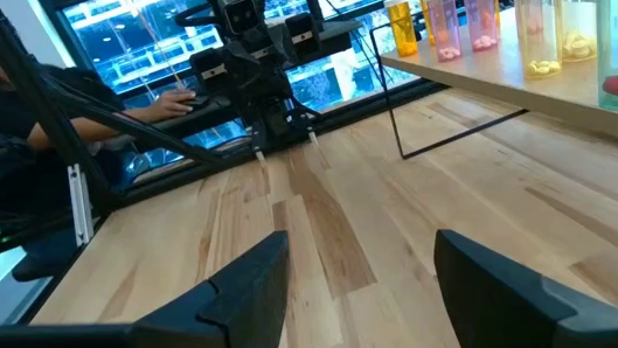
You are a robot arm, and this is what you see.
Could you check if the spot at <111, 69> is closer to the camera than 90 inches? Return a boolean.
false

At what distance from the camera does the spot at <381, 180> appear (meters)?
Somewhere near 0.500 meters.

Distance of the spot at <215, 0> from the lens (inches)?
Looks like 22.8 inches.

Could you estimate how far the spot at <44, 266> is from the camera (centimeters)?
Roughly 61.3 centimeters from the viewpoint.

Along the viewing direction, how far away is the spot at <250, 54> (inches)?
I'd estimate 22.0 inches.

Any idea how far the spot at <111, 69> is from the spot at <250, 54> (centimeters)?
Estimated: 353.4 centimeters.

